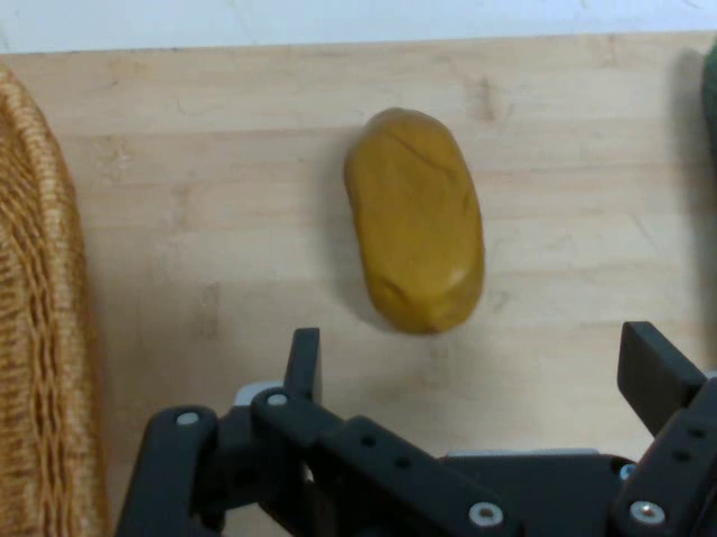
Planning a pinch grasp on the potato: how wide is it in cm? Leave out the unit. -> 4.7
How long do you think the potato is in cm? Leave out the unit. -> 9.1
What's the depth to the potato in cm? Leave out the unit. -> 24.7
